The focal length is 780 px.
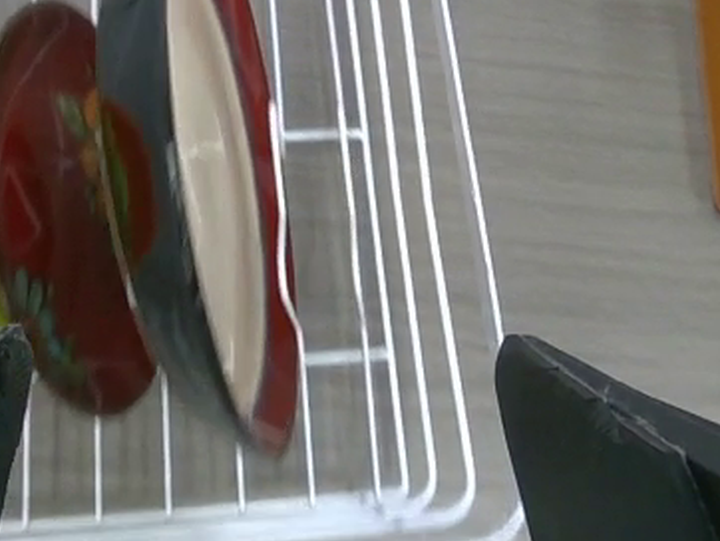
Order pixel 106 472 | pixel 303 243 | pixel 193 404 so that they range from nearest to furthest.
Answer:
1. pixel 193 404
2. pixel 106 472
3. pixel 303 243

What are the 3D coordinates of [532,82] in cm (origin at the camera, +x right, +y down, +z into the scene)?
(9.4, -10.4, 43.9)

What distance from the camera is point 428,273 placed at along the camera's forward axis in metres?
0.40

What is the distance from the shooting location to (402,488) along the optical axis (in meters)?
0.37

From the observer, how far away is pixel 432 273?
1.305 ft

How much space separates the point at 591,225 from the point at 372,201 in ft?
0.39

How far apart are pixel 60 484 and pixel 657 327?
301mm

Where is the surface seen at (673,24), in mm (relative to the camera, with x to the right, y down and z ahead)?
(182, -144, 469)

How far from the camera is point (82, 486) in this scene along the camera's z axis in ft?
1.11

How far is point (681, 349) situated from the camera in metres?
0.41

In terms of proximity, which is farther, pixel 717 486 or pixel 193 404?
pixel 193 404

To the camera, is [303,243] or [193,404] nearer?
[193,404]

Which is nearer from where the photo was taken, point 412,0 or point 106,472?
point 106,472

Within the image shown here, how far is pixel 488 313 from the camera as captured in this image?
0.40 metres

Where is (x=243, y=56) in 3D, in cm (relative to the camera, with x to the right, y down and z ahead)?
(-4.8, -8.9, 31.9)

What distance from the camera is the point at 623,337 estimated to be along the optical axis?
40.8cm

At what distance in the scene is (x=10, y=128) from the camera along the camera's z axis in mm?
239

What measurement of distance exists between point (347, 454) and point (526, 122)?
20.3cm

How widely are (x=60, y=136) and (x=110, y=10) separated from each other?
3.72 inches

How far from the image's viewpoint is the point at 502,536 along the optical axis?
36.8cm

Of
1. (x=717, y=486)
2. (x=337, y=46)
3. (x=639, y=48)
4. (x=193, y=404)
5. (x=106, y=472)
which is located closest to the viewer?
(x=717, y=486)

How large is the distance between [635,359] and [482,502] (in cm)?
10.9

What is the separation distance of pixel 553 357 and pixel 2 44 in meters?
0.20
